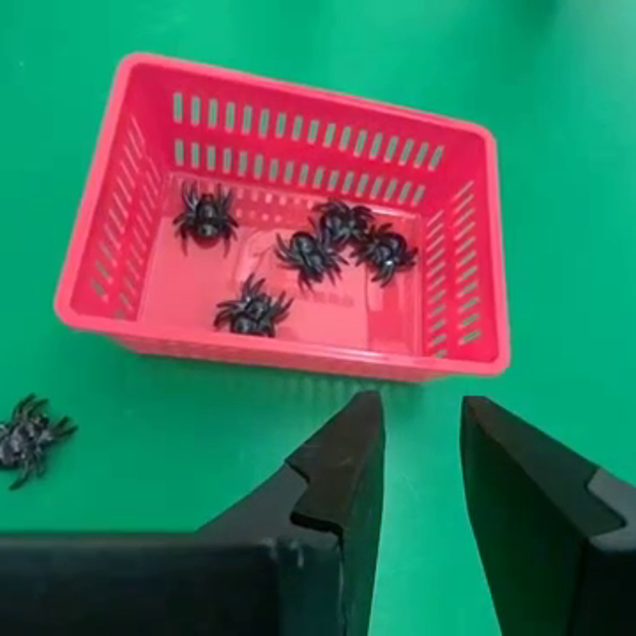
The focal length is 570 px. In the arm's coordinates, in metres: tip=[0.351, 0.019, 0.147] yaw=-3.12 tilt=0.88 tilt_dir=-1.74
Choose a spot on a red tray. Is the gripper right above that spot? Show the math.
Red tray: at (117, 248)
Going straight down, the gripper lands at: (321, 526)
Offset right in the image ~ -0.087 m
Offset up in the image ~ 0.088 m
Image right, in the arm's axes = (cos(yaw), sin(yaw)) = (cos(-3.12), sin(-3.12)) = (-1.000, -0.022)
Image up, in the arm's axes = (-sin(yaw), cos(yaw)) = (0.022, -1.000)
Move = offset right * image right + offset up * image up = -0.087 * (-1.000, -0.022) + 0.088 * (0.022, -1.000) = (0.089, -0.086) m
New position = tip + move = (0.351, 0.019) + (0.089, -0.086) = (0.440, -0.067) m
Length of the move = sqrt(0.089**2 + (-0.086)**2) = 0.124 m
Lined up (within 0.02 m)? 0.124 >= 0.02, so no
